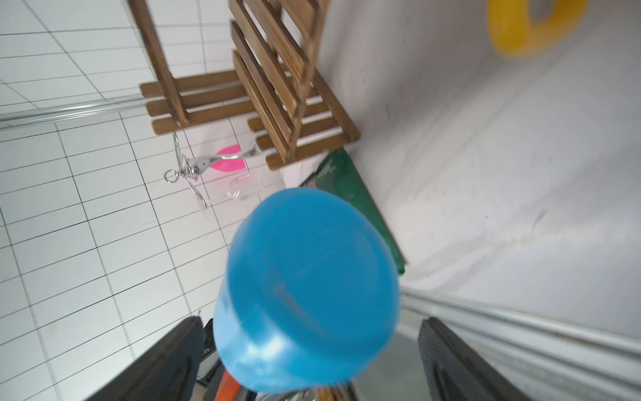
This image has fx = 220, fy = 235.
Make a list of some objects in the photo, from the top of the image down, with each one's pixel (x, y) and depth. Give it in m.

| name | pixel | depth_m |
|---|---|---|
| orange plastic object | [512, 33] | 0.118 |
| wooden dish rack | [275, 75] | 0.264 |
| metal corkscrew | [193, 168] | 0.635 |
| green bag | [337, 175] | 0.424 |

